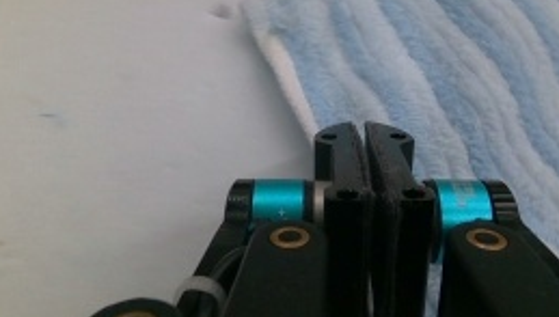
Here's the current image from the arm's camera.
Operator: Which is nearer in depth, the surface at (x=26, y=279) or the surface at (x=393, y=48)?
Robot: The surface at (x=26, y=279).
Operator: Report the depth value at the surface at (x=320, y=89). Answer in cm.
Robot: Roughly 11.9 cm.
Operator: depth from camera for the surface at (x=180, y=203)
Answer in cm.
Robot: Roughly 11.7 cm.
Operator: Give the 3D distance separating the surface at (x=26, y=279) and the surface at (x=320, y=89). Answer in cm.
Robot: Roughly 8.0 cm.
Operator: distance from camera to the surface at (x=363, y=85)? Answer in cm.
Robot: Roughly 12.1 cm.
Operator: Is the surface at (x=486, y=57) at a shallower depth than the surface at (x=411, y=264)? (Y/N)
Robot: N.
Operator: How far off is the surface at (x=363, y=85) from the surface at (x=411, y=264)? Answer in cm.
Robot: Roughly 5.8 cm.
